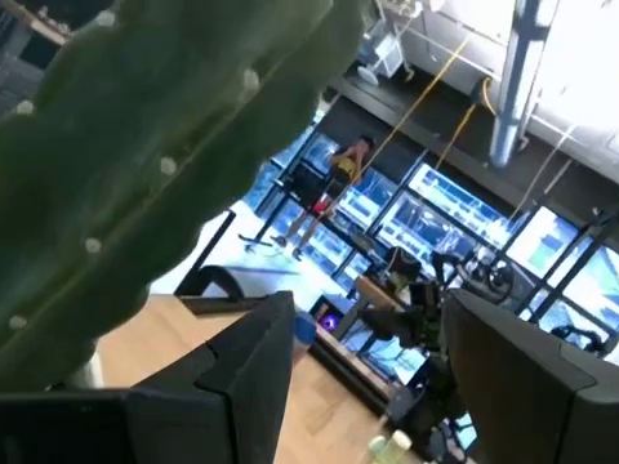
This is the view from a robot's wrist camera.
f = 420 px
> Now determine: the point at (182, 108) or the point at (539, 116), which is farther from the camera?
point at (539, 116)
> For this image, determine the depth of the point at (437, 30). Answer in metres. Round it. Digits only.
4.3
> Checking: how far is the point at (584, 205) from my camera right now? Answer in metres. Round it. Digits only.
4.6
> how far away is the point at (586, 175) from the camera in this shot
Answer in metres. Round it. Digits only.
4.6
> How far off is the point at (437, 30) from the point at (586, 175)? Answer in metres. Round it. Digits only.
2.4
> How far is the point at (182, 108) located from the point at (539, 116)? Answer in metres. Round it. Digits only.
5.3
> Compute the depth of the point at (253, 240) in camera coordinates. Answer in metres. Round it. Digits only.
4.8
